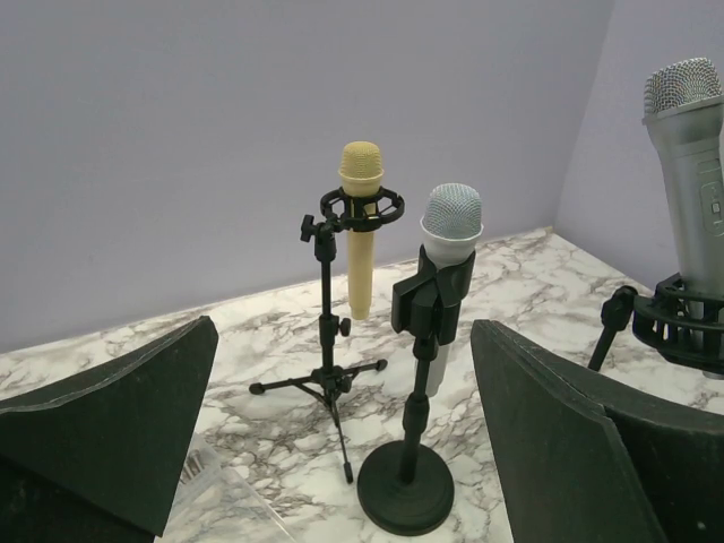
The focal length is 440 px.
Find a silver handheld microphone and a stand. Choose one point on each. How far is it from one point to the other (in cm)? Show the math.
Silver handheld microphone: pixel (682, 96), depth: about 30.2 cm
Stand: pixel (405, 502), depth: about 47.4 cm
Gap in the image plane: about 40.7 cm
Depth gap = 47.4 - 30.2 = 17.2 cm
Straight-line distance = sqrt(gap in the image plane^2 + depth gap^2) = sqrt(40.7^2 + 17.2^2) = 44.2 cm
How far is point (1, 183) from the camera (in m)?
0.569
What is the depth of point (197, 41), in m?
0.583
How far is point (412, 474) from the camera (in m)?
0.487
